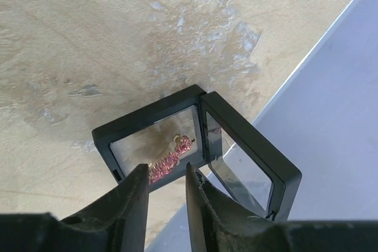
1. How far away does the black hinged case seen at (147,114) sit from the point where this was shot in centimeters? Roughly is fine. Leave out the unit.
15
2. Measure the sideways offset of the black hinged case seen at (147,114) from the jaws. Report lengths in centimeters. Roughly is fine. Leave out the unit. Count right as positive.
-1
